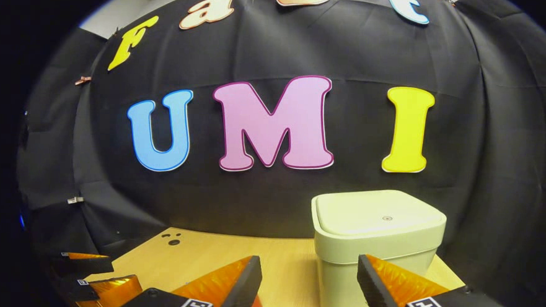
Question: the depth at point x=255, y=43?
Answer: 21.0 inches.

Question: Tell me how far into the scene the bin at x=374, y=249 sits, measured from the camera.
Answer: 7.7 inches.

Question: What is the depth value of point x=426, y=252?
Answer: 7.3 inches.

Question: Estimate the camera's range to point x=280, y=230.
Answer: 27.0 inches.

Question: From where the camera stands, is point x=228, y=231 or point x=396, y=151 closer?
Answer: Point x=396, y=151.

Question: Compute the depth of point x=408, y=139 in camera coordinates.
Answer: 19.5 inches.

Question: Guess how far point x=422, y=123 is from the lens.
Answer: 18.6 inches.

